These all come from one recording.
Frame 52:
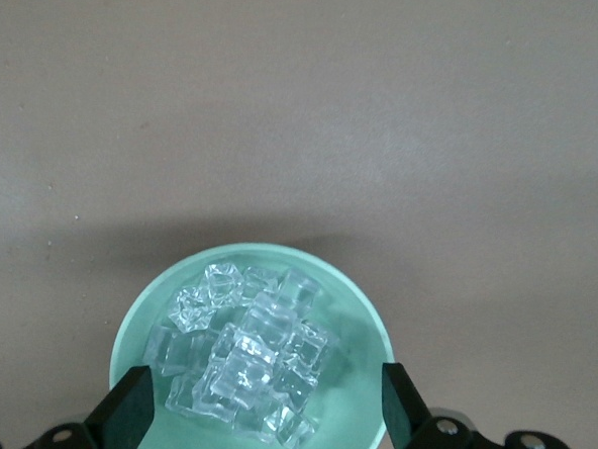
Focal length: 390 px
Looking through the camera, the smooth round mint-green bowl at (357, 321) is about 19.6 cm away.
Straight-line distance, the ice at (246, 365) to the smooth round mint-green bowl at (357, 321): 6.5 cm.
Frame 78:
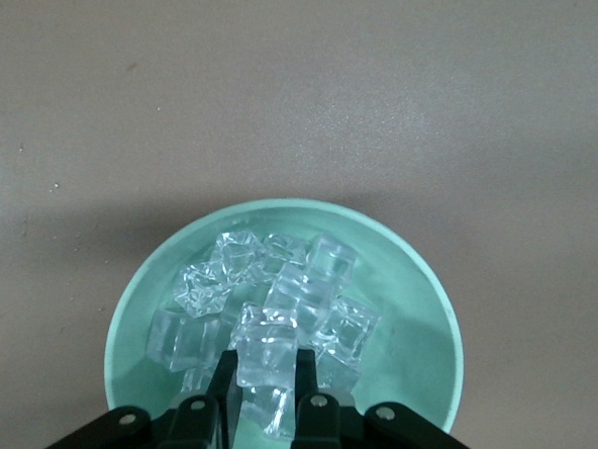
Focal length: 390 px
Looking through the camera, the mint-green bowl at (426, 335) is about 15.8 cm away.
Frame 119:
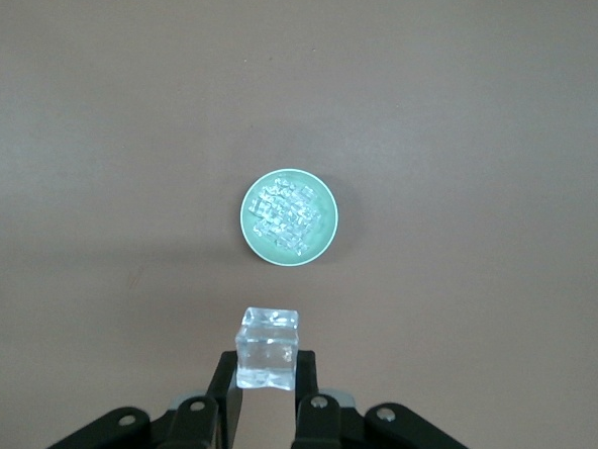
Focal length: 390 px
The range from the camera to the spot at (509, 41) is 56.7 cm.
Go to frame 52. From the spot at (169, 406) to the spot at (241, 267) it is 8.5 cm.
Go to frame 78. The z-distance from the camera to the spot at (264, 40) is 18.1 cm.
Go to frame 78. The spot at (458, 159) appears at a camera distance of 19.1 cm.
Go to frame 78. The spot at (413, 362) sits 16.6 cm from the camera.
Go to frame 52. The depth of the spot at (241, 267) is 20.0 cm.
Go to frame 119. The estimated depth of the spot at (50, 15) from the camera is 56.3 cm.
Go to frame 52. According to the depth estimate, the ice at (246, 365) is 20.9 cm from the camera.
